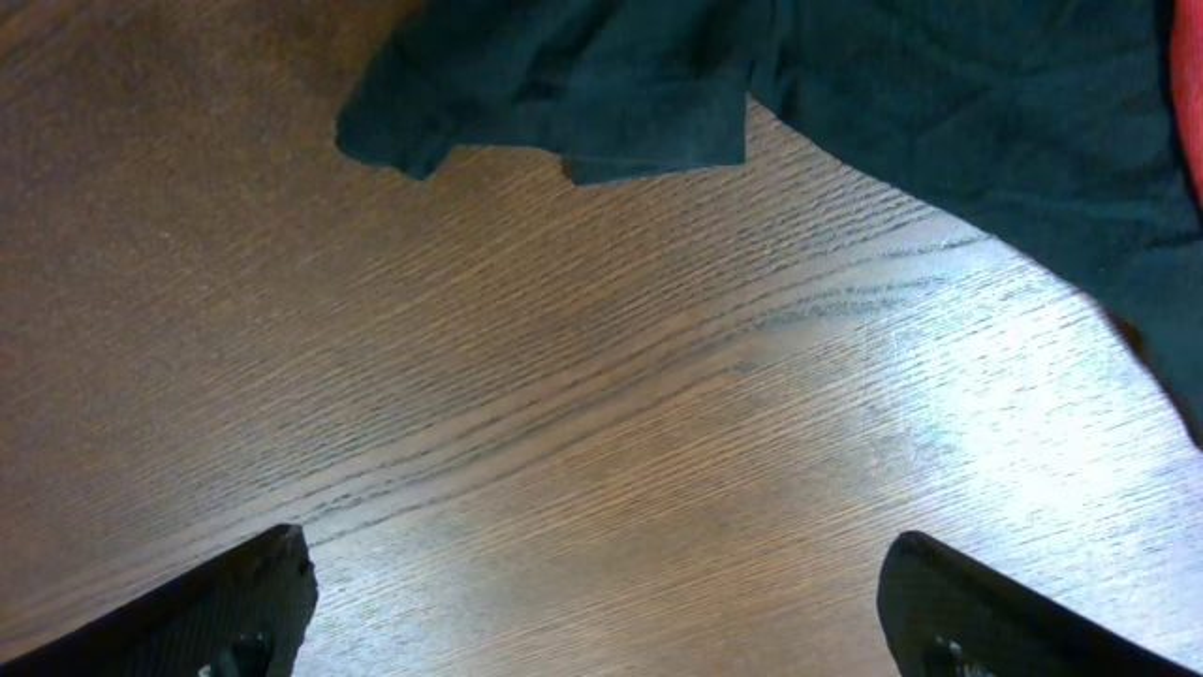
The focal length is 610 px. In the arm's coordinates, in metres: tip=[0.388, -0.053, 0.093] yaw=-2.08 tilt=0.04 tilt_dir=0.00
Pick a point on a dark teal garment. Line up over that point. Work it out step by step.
Dark teal garment: pixel (884, 94)
Going straight down, the gripper lands at: (604, 322)
Offset right in the image ≈ 0.073 m
Offset up in the image ≈ 0.067 m
Image right, in the arm's axes = (cos(yaw), sin(yaw)) = (cos(-2.08), sin(-2.08)) = (-0.487, -0.873)
Image up, in the arm's axes = (-sin(yaw), cos(yaw)) = (0.873, -0.487)
Move = offset right × image right + offset up × image up = 0.073 × (-0.487, -0.873) + 0.067 × (0.873, -0.487) = (0.023, -0.096) m
Target = tip + move = (0.388, -0.053) + (0.023, -0.096) = (0.411, -0.149) m
Distance to move = √(0.023² + (-0.096)²) = 0.099 m
Lined up before moving (within 0.02 m)? 0.099 ≥ 0.02, so no
